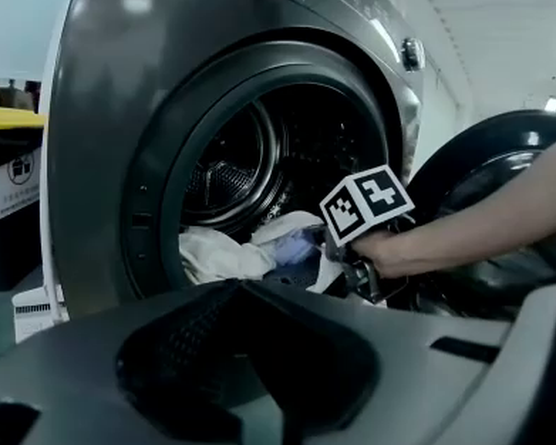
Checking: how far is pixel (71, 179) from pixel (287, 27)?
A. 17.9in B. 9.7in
B. 9.7in
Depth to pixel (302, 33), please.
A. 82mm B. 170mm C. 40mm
B. 170mm
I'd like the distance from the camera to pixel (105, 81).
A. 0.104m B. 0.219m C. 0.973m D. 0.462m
A. 0.104m
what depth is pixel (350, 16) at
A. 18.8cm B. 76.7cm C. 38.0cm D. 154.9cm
A. 18.8cm
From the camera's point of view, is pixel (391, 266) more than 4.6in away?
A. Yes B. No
A. Yes
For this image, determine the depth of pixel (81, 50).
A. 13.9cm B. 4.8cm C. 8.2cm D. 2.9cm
C. 8.2cm
